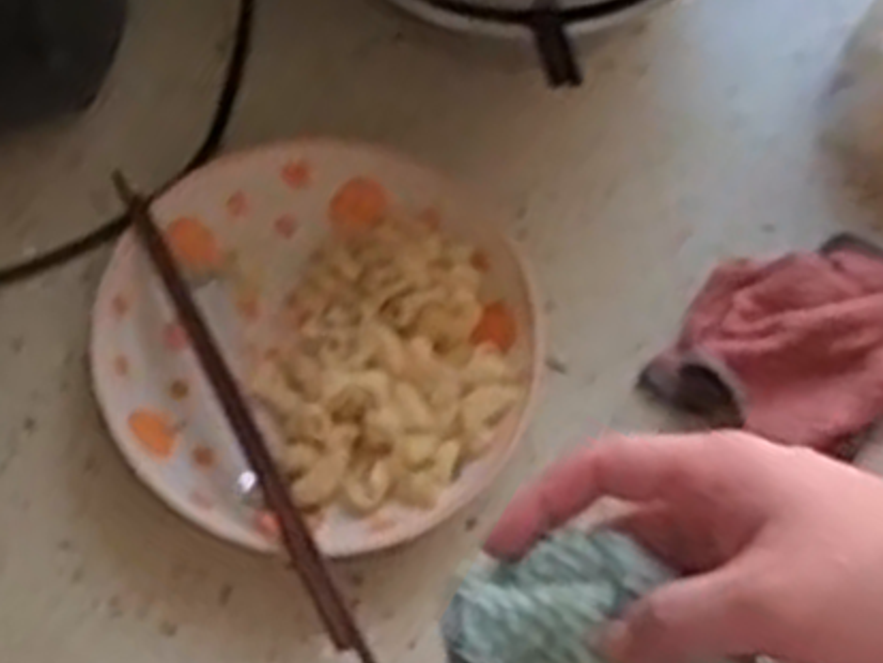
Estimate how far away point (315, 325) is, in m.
0.777
